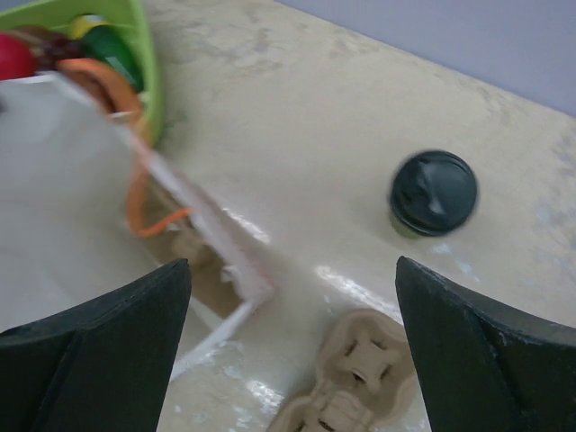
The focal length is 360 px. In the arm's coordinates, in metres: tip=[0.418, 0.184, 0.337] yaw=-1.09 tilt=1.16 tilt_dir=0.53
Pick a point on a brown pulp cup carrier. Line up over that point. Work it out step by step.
Brown pulp cup carrier: at (363, 391)
Where the gripper would land: (322, 304)
Error right in the image ≈ 0.044 m
Error up in the image ≈ -0.097 m
Image right, in the arm's axes = (cos(yaw), sin(yaw)) = (cos(-1.09), sin(-1.09)) = (0.462, -0.887)
Image up, in the arm's axes = (-sin(yaw), cos(yaw)) = (0.887, 0.462)
Move = error right × image right + error up × image up = 0.044 × (0.462, -0.887) + (-0.097) × (0.887, 0.462) = (-0.066, -0.084) m
Goal = tip + move = (0.418, 0.184) + (-0.066, -0.084) = (0.352, 0.100) m
Distance to move = √((-0.066)² + (-0.084)²) = 0.107 m
Lined up before moving (within 0.02 m)? 0.107 ≥ 0.02, so no
